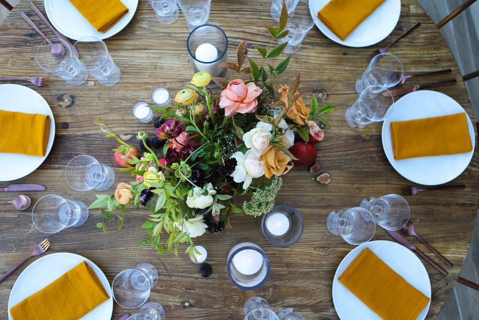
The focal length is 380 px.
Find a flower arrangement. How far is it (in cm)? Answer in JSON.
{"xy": [217, 151], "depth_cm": 80.0}
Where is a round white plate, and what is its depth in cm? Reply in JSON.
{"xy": [426, 164], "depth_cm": 109.9}
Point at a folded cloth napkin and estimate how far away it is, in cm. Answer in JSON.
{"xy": [64, 296], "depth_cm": 101.3}
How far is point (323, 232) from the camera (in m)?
1.07
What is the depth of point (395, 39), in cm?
115.7
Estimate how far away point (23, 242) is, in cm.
105.7
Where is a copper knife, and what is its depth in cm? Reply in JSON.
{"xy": [415, 250], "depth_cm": 106.8}
